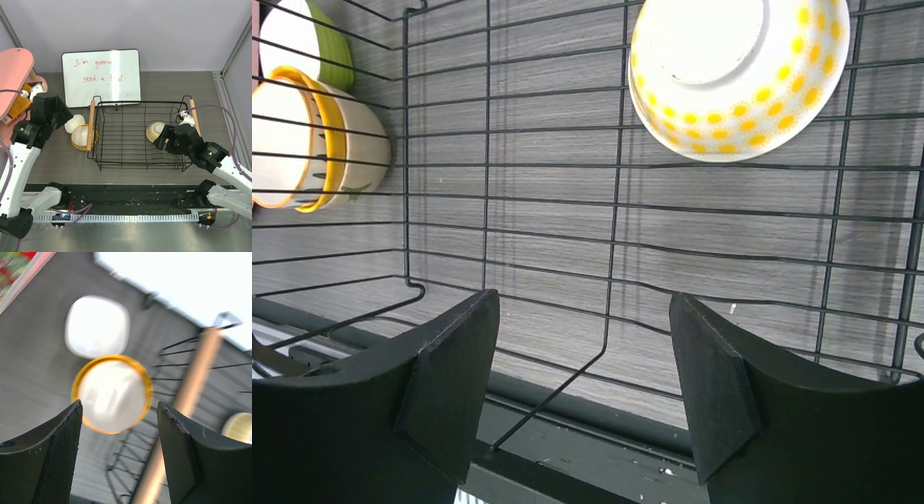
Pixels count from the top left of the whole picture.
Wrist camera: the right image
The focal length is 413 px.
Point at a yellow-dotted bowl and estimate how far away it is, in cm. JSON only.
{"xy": [735, 73], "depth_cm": 19.5}
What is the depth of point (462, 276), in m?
0.389
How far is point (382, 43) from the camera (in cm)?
40.8
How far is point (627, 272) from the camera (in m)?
0.309
